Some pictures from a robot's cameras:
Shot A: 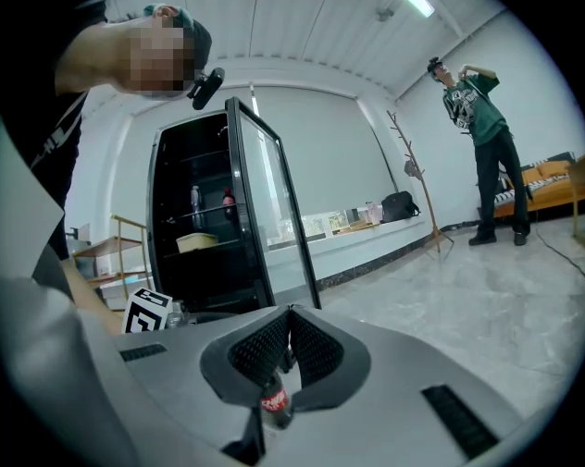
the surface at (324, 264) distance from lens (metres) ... 1.02
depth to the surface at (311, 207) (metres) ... 1.29
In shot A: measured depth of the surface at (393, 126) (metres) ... 1.57
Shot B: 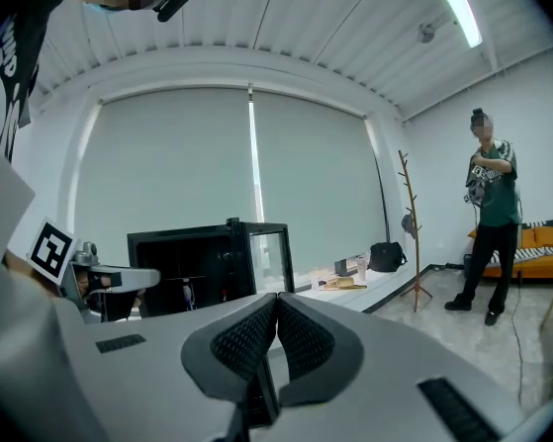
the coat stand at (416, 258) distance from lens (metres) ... 1.22
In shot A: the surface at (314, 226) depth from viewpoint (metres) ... 1.31
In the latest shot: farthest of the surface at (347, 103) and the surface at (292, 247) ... surface at (347, 103)
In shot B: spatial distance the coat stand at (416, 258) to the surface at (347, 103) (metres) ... 2.12
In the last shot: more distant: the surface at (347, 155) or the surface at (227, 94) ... surface at (347, 155)
